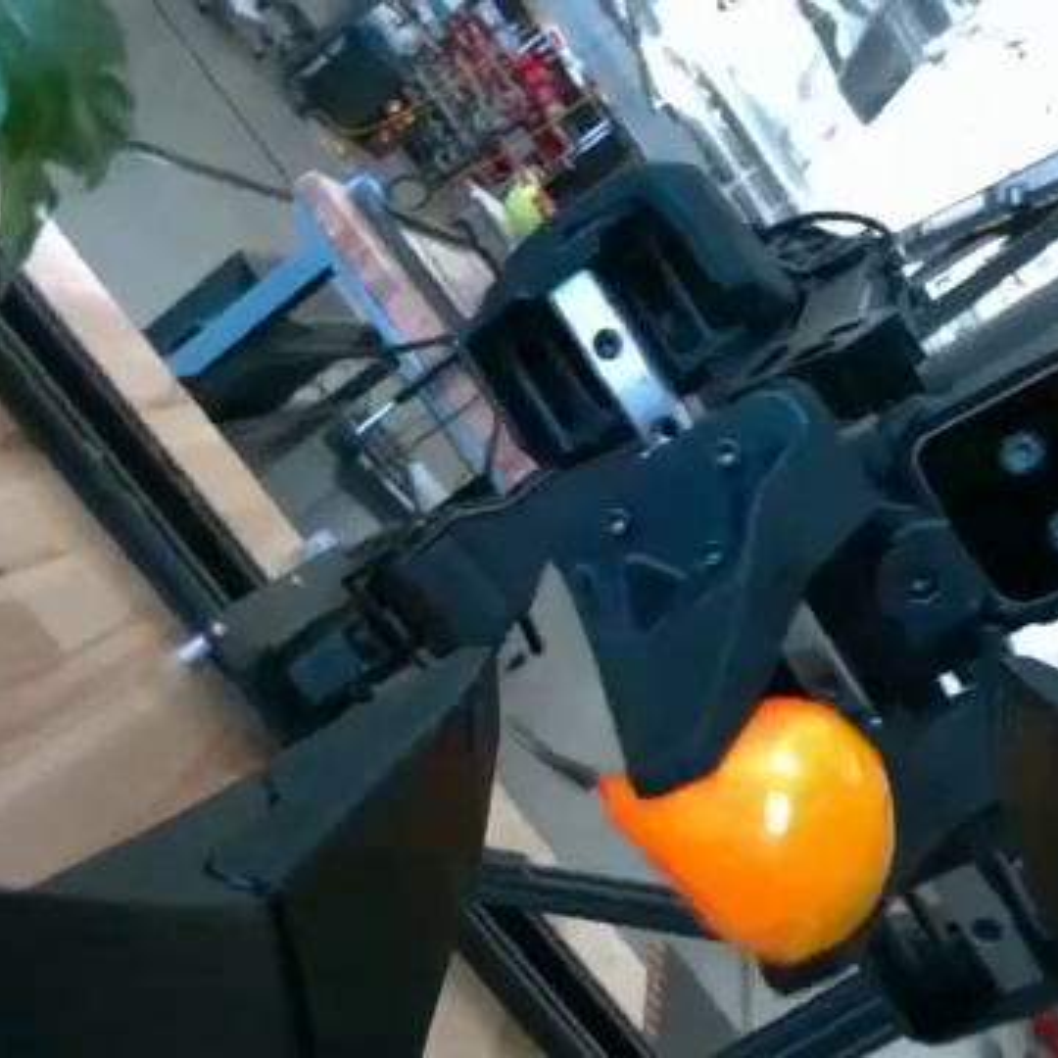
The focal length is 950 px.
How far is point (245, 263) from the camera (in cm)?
199.3
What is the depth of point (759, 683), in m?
0.136
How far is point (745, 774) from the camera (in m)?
0.120
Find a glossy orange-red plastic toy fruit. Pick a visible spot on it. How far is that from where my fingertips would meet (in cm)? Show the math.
Where the fingertips would meet: at (740, 702), depth ≈ 11.0 cm
Glossy orange-red plastic toy fruit: at (768, 839), depth ≈ 11.6 cm
Forward = object depth - fingertip depth = 11.6 - 11.0 = 0.6 cm
Right of the fingertips ≈ 0.4 cm
Down from the fingertips ≈ 1.8 cm
Distance = √(forward² + right² + down²) = √(0.6² + 0.4² + 1.8²) = 1.9 cm
